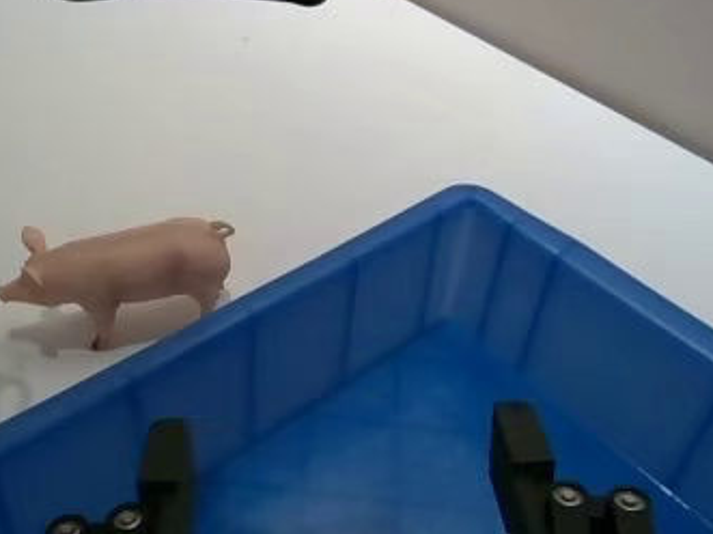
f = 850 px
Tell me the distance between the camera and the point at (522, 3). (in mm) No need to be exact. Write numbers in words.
Five hundred seventy-seven millimetres.
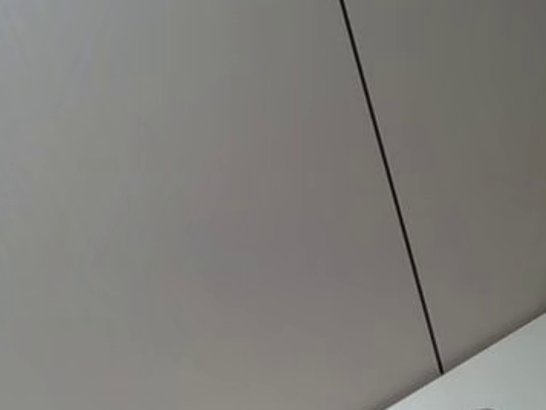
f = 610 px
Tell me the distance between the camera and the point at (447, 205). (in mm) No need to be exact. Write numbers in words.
Five hundred sixty-seven millimetres.
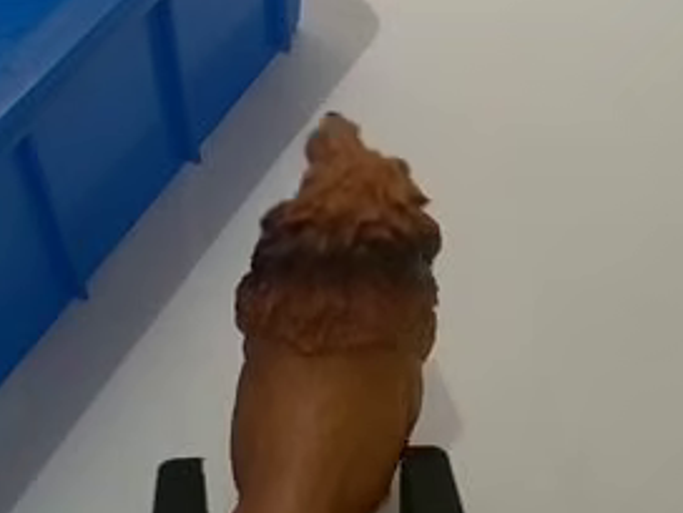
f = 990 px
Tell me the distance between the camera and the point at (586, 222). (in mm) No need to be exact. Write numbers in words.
Two hundred forty-eight millimetres.
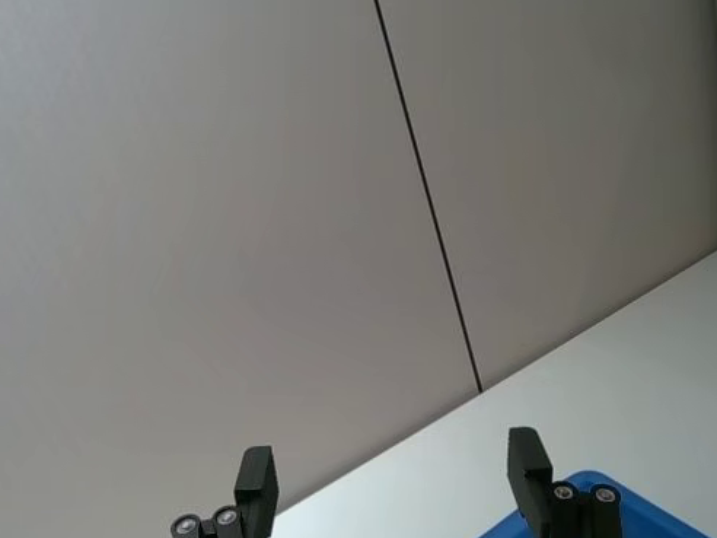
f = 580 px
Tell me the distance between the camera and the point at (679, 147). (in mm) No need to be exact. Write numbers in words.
Six hundred sixty-six millimetres.
